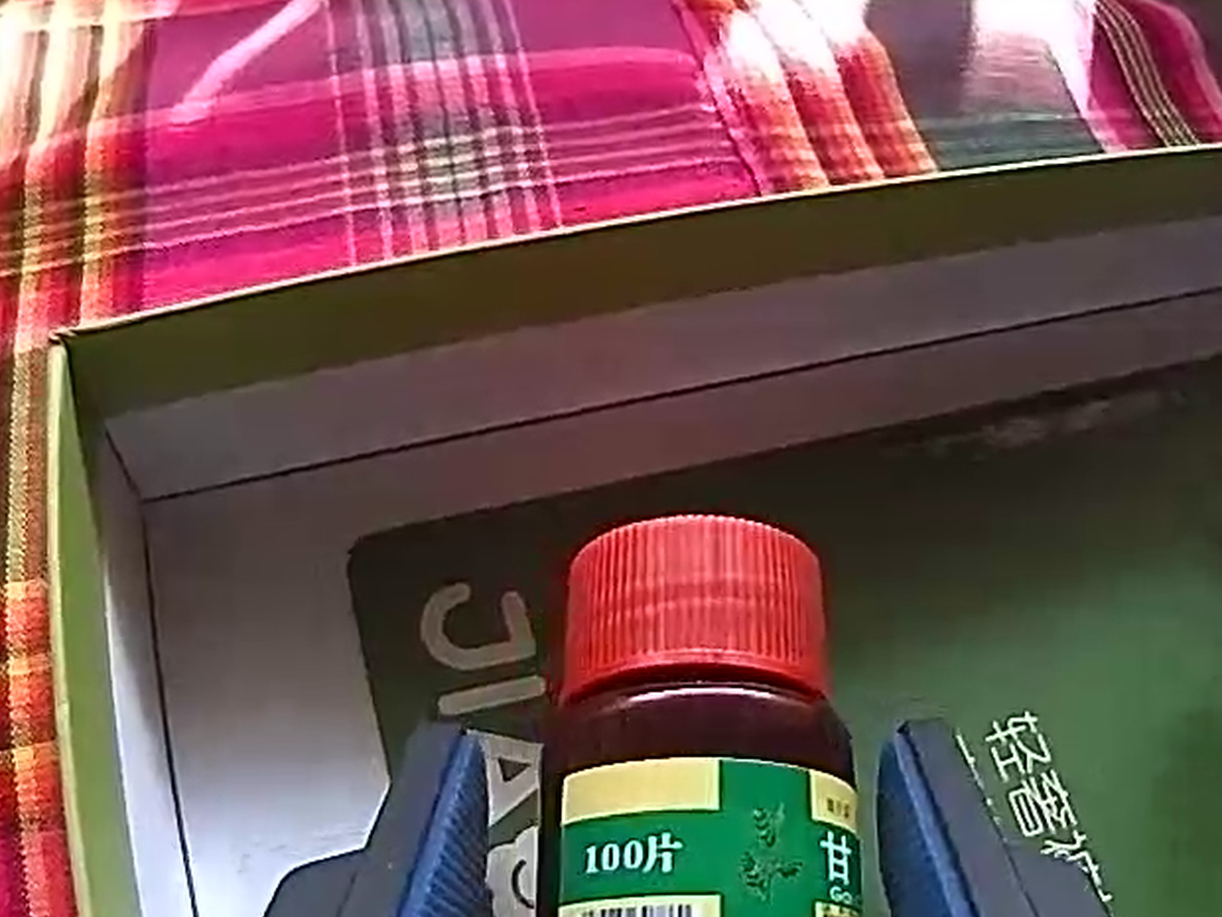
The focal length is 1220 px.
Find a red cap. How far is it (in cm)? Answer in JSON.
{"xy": [659, 594], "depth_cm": 11.9}
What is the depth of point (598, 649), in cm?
11.9
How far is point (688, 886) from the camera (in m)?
0.10
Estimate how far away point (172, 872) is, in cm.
11.6
